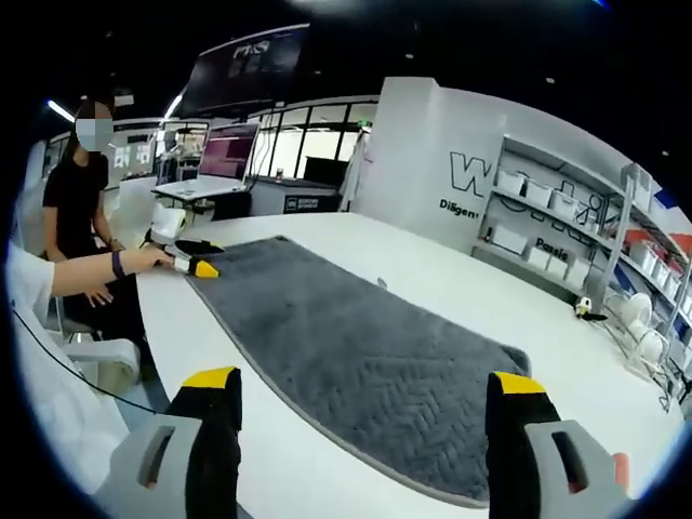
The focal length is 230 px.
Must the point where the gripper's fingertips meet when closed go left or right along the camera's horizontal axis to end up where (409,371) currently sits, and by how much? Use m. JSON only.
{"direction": "right", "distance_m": 0.057}

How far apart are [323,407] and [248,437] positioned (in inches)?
3.56

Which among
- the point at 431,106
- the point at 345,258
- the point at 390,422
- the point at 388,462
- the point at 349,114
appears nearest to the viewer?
the point at 388,462

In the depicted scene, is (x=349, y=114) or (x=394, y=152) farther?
(x=349, y=114)

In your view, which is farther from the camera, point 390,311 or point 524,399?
point 390,311

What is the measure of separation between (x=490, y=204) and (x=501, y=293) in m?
2.084

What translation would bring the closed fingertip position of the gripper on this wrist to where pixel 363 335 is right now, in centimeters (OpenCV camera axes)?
(-0.3, 4.4, 21.1)

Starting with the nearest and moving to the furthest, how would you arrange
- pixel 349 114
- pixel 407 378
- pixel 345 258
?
pixel 407 378, pixel 345 258, pixel 349 114

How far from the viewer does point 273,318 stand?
1.068ft

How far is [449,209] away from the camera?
8.465ft

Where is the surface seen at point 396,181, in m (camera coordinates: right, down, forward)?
(0.478, -1.137, 2.728)

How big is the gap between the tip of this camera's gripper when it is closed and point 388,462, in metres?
0.133

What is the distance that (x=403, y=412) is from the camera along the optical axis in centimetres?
22.1

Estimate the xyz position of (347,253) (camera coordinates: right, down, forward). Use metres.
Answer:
(-0.033, -0.050, 0.683)

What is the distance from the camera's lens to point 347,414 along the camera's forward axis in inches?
8.25

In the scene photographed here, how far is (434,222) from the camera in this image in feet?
8.953

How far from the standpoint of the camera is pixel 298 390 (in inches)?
8.91

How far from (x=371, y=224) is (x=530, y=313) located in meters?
0.870

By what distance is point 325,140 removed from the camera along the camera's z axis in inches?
152.66

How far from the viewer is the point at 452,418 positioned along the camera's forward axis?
0.216 meters

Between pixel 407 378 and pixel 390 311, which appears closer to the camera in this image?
pixel 407 378

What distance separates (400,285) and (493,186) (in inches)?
70.88

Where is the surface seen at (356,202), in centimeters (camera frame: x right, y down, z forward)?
(-3.3, -91.5, 299.6)

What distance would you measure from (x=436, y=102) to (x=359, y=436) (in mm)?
3245

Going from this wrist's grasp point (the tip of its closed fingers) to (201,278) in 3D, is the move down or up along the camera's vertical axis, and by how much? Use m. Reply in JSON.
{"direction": "up", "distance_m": 0.040}

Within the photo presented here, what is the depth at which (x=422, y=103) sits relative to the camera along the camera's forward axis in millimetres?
2220

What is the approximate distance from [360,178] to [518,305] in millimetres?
2578
